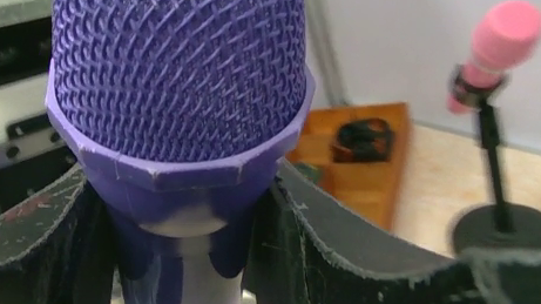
larger camera distance the purple microphone at (177, 98) or the pink microphone at (509, 27) = pink microphone
camera-to-black stand distance (inches) = 21.3
the pink microphone at (509, 27) grip opening (inches) = 1.7
